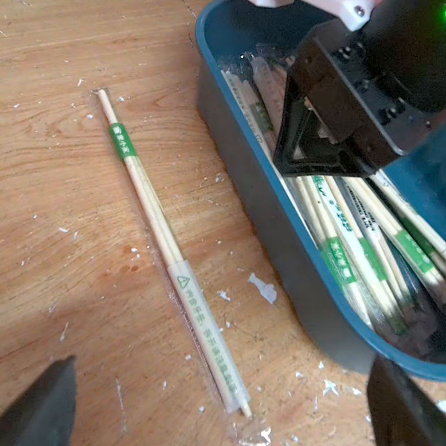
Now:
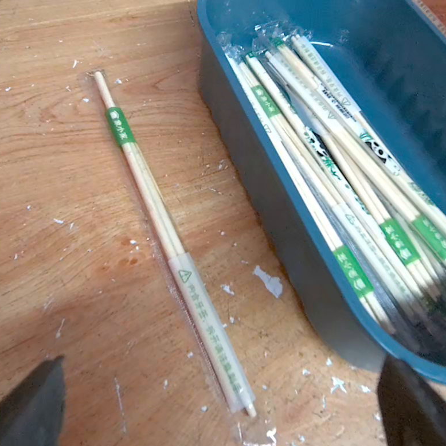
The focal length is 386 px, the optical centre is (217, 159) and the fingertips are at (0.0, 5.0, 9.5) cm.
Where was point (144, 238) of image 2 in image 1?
[144, 246]
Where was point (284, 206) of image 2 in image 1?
[277, 216]
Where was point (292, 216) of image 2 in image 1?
[285, 226]
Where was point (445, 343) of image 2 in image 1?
[429, 342]
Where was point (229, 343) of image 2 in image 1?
[225, 346]
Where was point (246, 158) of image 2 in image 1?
[241, 171]
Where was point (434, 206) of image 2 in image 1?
[420, 217]
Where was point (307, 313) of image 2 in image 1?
[300, 318]
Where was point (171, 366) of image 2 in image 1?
[170, 368]
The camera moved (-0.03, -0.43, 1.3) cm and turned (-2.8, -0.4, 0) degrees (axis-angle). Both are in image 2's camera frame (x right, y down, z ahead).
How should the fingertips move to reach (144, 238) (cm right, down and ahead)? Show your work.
Same point in image 1: (144, 246)
Lens distortion: small
Without the rotation = (144, 246) rotated by (2.8, 0.4, 0) degrees = (147, 226)
Disparity in y = 226 - 238 = -12 px
Pixels from centre = 226 - 159 = 67 px
Depth = (focal length × move down - pixels from centre × move ahead) / disparity = (386 × (-0.43) - 67 × 1.3) / (-12) = (-165.98 - 87.1) / (-12) = -253.08 / (-12) = 21.1 cm
Right of the camera ≈ -4.0 cm
Down from the camera ≈ 4.0 cm
Offset = (right, down, depth) - fingertips = (-4.0, 4.0, 21.1) - (0.0, 5.0, 9.5) = (-4.0, -1.0, 11.6) cm
Between the fingers? no
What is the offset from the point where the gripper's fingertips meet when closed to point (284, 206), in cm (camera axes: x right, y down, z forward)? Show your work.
Same point in image 1: (277, 216)
Lens distortion: small
Without the rotation = (277, 216) rotated by (2.8, 0.4, 0) degrees = (279, 197)
Disparity in y = 197 - 206 = -9 px, too small to triangulate
Depth ≈ 18.4 cm
Right of the camera = (x - centre x) × depth / focal length = (284 - 217) × 18.4 / 386 = 3.2 cm
Down from the camera = (y - centre y) × depth / focal length = (206 - 159) × 18.4 / 386 = 2.2 cm
Offset = (right, down, depth) - fingertips = (3.2, 2.2, 18.4) - (0.0, 5.0, 9.5) = (3.2, -2.8, 8.9) cm
Between the fingers? no
